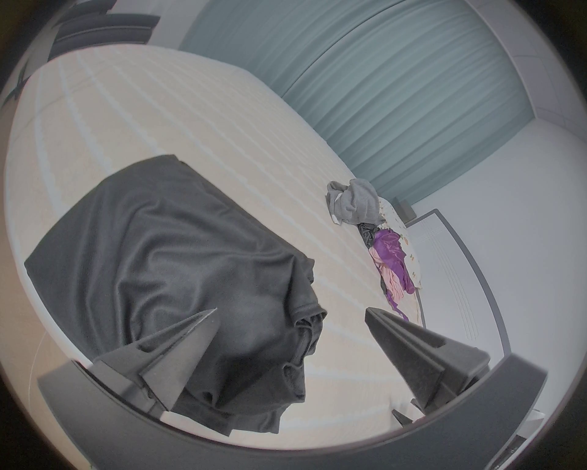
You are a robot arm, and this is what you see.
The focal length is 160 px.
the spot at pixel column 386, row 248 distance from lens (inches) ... 20.1
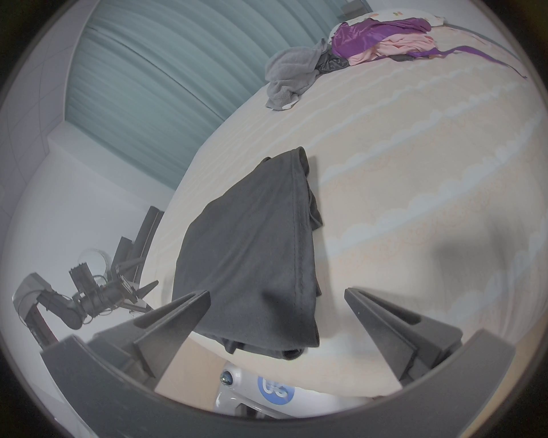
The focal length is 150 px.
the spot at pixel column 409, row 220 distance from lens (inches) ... 3.3
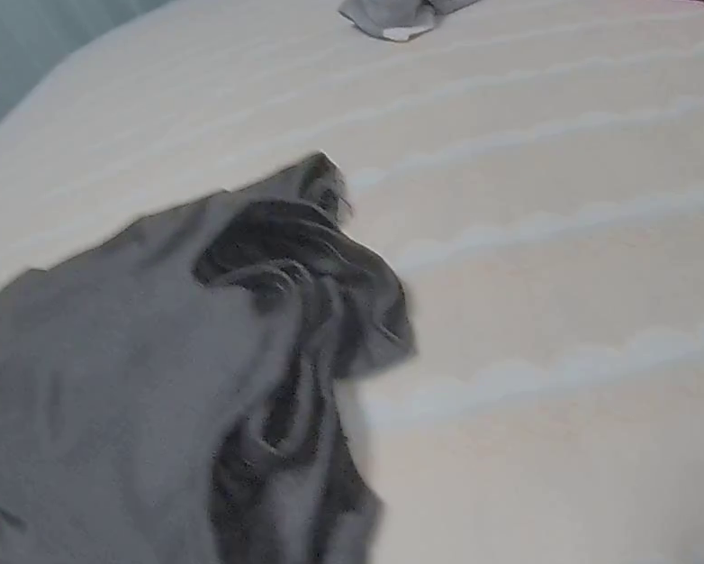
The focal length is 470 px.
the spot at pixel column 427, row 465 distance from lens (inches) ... 5.9
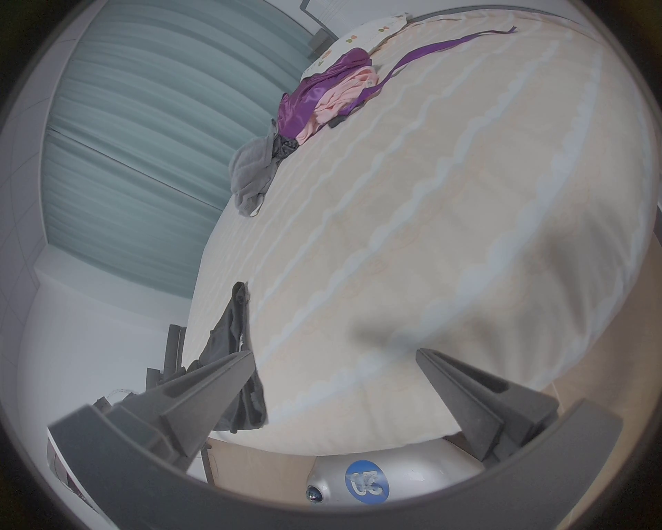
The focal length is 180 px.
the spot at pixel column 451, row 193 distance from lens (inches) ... 4.3
